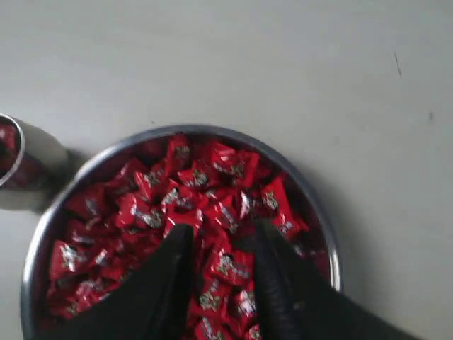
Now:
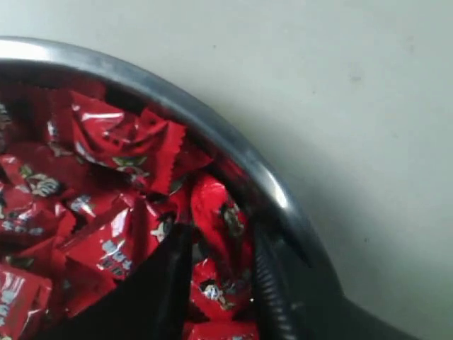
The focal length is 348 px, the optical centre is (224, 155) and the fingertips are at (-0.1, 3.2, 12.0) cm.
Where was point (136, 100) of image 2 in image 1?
[239, 145]
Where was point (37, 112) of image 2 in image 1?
[198, 153]
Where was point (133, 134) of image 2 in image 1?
[238, 158]
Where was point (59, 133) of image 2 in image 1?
[206, 160]
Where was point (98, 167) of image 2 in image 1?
[222, 174]
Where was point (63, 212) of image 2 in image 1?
[202, 197]
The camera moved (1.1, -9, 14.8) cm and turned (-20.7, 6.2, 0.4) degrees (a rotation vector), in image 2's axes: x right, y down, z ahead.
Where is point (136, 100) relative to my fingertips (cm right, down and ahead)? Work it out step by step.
Same point in image 1: (239, 145)
Lens distortion: small
Corrected for the turn = (239, 145) rotated by (20.7, -6.2, -0.4) degrees = (200, 12)
Shift in y = 12 - 100 = -88 px
Pixels from centre = 12 - 155 = -143 px
Depth = (focal length * move down - pixels from centre * move ahead) / shift = (348 * (-9) - (-143) * 14.8) / (-88) = (-3132 - (-2116.4)) / (-88) = -1015.6 / (-88) = 11.5 cm
Right of the camera = (x - centre x) * depth / focal length = (136 - 224) * 11.5 / 348 = -2.9 cm
Down from the camera = (y - centre y) * depth / focal length = (100 - 155) * 11.5 / 348 = -1.8 cm
From the fingertips = (right, down, depth) - fingertips = (-2.9, -1.8, 11.5) - (-0.1, 3.2, 12.0) = (-2.8, -5.0, -0.5) cm
If I closed now, would that point be between the fingertips? no
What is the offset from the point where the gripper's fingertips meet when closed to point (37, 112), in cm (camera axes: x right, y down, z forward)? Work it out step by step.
Same point in image 1: (198, 153)
Lens distortion: small
Corrected for the turn = (198, 153) rotated by (20.7, -6.2, -0.4) degrees = (155, 20)
Shift in x = 155 - 37 = 118 px
Pixels from centre = 155 - 224 = -69 px
Depth = (focal length * move right - pixels from centre * move ahead) / shift = (348 * 1.1 - (-69) * 14.8) / 118 = (382.8 - (-1021.2)) / 118 = 1404 / 118 = 11.9 cm
Right of the camera = (x - centre x) * depth / focal length = (37 - 224) * 11.9 / 348 = -6.4 cm
Down from the camera = (y - centre y) * depth / focal length = (112 - 155) * 11.9 / 348 = -1.5 cm
From the fingertips = (right, down, depth) - fingertips = (-6.4, -1.5, 11.9) - (-0.1, 3.2, 12.0) = (-6.3, -4.7, -0.1) cm
If I closed now, would that point be between the fingertips? no
